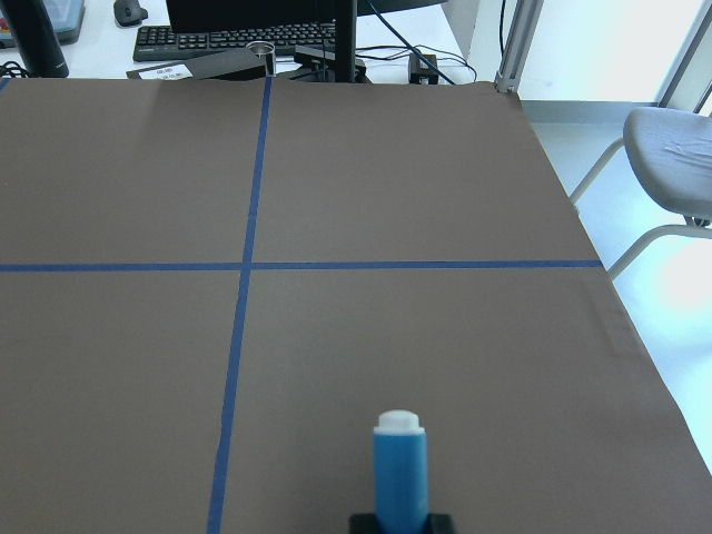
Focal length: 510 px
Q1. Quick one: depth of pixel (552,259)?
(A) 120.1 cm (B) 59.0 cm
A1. B

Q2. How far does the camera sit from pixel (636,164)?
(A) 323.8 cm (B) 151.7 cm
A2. B

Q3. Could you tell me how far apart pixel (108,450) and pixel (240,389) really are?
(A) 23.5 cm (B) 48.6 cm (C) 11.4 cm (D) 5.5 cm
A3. C

